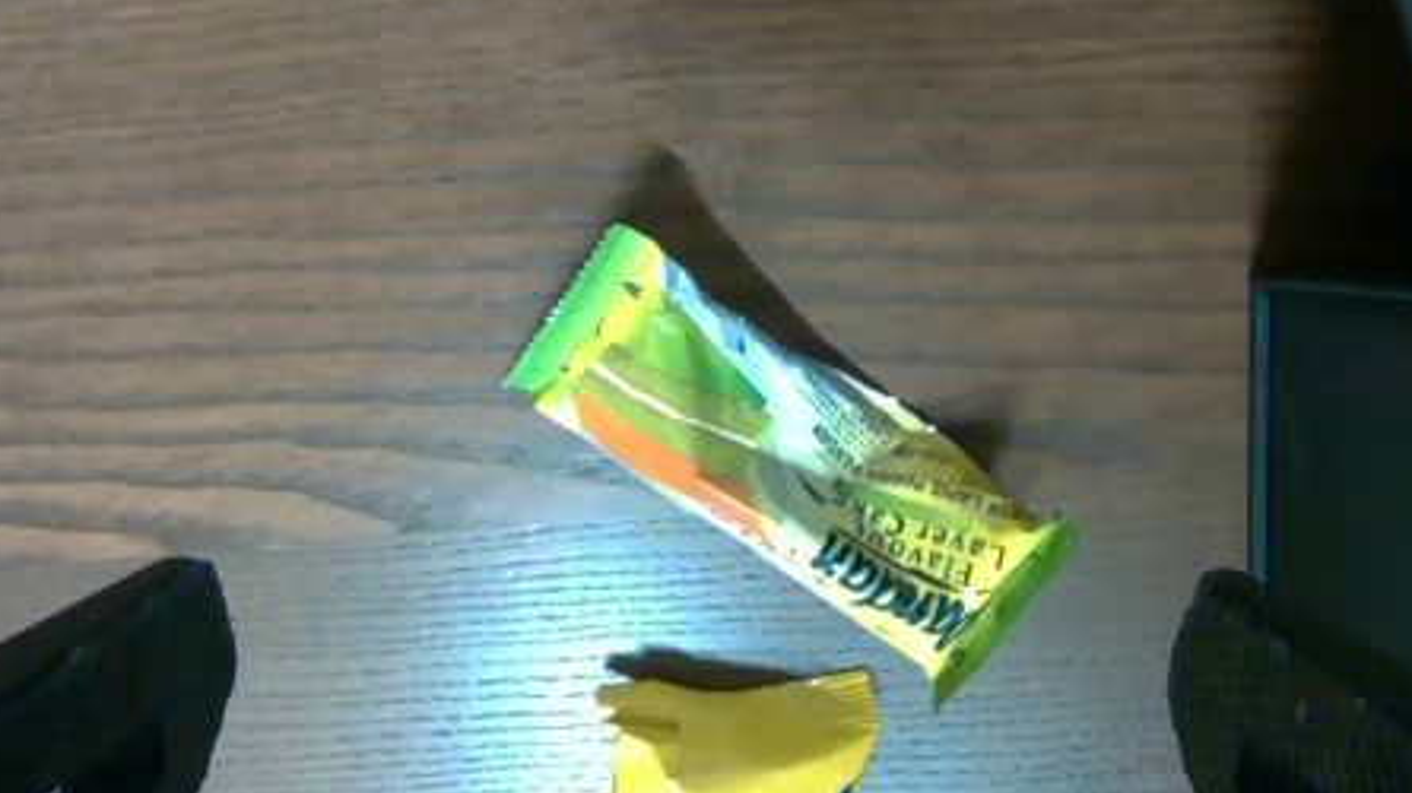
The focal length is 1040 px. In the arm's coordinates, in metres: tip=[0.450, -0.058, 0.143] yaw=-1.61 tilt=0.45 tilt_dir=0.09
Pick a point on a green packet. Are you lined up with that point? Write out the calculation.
Green packet: pixel (782, 448)
Going straight down, the gripper lands at: (725, 409)
Offset right in the picture ≈ 0.011 m
Offset up in the picture ≈ -0.009 m
Picture right, in the arm's axes = (cos(yaw), sin(yaw)) = (cos(-1.61), sin(-1.61)) = (-0.039, -0.999)
Picture up, in the arm's axes = (-sin(yaw), cos(yaw)) = (0.999, -0.039)
Move = offset right * picture right + offset up * picture up = 0.011 * (-0.039, -0.999) + (-0.009) * (0.999, -0.039) = (-0.009, -0.011) m
Target = tip + move = (0.450, -0.058) + (-0.009, -0.011) = (0.441, -0.069) m
Length of the move = sqrt((-0.009)^2 + (-0.011)^2) = 0.014 m
Lined up (within 0.02 m)? 0.014 < 0.02, so yes
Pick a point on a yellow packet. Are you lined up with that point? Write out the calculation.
Yellow packet: pixel (731, 759)
Going straight down, the gripper lands at: (725, 409)
Offset right in the picture ≈ 0.002 m
Offset up in the picture ≈ -0.078 m
Picture right, in the arm's axes = (cos(yaw), sin(yaw)) = (cos(-1.61), sin(-1.61)) = (-0.039, -0.999)
Picture up, in the arm's axes = (-sin(yaw), cos(yaw)) = (0.999, -0.039)
Move = offset right * picture right + offset up * picture up = 0.002 * (-0.039, -0.999) + (-0.078) * (0.999, -0.039) = (-0.078, 0.001) m
Target = tip + move = (0.450, -0.058) + (-0.078, 0.001) = (0.372, -0.057) m
Length of the move = sqrt((-0.078)^2 + 0.001^2) = 0.078 m
Lined up (within 0.02 m)? 0.078 >= 0.02, so no
